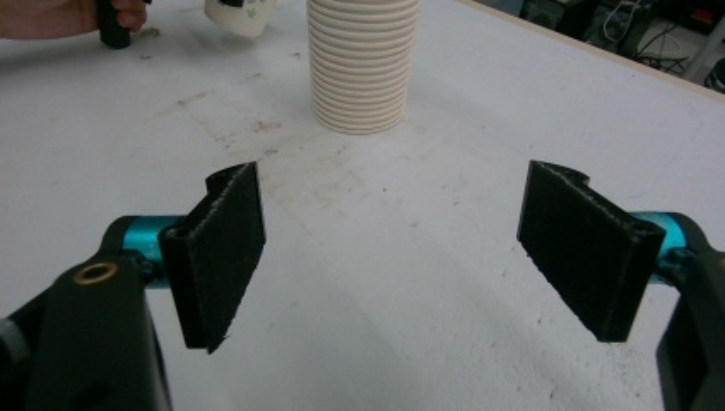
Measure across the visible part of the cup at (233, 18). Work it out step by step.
Physical span ≈ 5.3 cm
Edge pixels: (209, 18), (269, 18)
Apparent span = 269 − 209 = 60 px
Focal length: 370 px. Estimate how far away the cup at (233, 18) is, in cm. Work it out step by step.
Depth = focal length × physical span ÷ apparent span = 370 × 5.3 ÷ 60 = 32.7 cm
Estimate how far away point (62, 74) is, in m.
0.312
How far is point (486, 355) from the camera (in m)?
0.165
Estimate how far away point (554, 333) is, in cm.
17.3
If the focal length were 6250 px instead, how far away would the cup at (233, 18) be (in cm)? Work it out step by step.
Depth = focal length × physical span ÷ apparent span = 6250 × 5.3 ÷ 60 = 552.1 cm
